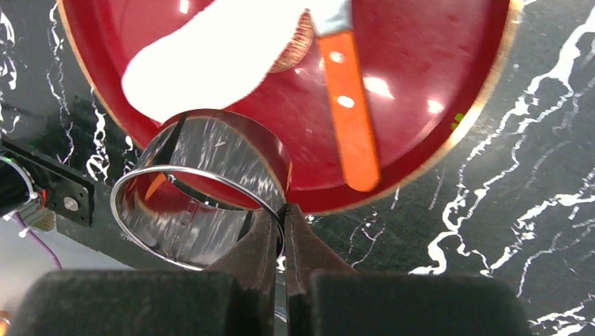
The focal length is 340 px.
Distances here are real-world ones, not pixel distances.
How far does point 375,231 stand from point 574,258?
15.1cm

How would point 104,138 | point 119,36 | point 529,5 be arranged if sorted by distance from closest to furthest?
point 529,5
point 119,36
point 104,138

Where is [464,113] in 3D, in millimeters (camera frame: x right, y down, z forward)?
(107, -35, 222)

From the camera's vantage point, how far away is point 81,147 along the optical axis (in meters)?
0.36

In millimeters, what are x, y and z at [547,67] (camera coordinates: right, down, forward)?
(153, -62, 213)

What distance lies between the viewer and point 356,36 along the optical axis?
0.23 metres

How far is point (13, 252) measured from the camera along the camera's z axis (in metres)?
0.51

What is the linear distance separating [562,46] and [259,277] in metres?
0.23

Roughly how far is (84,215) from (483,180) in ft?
1.41

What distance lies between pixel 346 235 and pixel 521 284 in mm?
152

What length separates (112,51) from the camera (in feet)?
0.91

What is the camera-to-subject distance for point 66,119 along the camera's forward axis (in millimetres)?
344

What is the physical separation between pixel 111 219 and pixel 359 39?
1.153ft

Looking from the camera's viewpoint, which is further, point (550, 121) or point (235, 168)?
point (550, 121)

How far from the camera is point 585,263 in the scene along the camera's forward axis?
0.27m

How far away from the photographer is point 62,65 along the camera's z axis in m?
0.31

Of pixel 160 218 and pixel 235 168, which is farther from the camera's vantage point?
pixel 160 218

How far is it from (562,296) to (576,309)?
0.058 feet

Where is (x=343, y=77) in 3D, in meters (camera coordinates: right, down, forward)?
(0.029, -0.059, 0.222)

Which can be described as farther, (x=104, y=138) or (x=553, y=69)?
(x=104, y=138)

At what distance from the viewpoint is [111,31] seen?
27.0cm

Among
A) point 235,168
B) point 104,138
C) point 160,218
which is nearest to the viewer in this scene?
point 235,168

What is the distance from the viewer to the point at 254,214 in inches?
6.52
